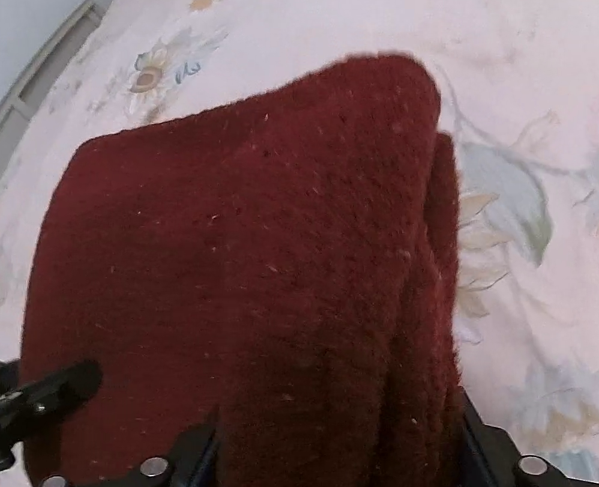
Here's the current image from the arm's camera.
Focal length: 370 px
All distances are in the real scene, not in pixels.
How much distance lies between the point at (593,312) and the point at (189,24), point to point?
About 57.8 centimetres
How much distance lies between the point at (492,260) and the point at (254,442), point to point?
About 13.3 centimetres
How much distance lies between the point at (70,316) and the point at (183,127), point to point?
About 11.8 centimetres
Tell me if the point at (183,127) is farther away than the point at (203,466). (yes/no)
Yes
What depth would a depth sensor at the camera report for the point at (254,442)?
About 7.6 centimetres
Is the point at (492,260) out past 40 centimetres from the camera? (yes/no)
No
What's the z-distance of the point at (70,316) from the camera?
About 16.8 centimetres
